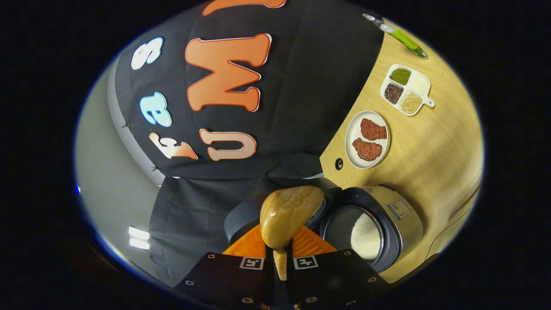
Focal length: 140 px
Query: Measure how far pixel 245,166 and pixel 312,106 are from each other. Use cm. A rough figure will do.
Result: 58 centimeters or so.
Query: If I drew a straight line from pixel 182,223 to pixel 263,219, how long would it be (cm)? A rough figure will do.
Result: ~124 centimeters
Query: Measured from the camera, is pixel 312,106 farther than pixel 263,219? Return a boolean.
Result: True
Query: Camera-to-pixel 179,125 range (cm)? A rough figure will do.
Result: Estimated at 54 centimeters.
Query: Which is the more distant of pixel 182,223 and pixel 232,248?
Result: Pixel 182,223 is deeper.
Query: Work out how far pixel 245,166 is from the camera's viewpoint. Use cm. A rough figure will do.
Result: About 87 centimeters from the camera.
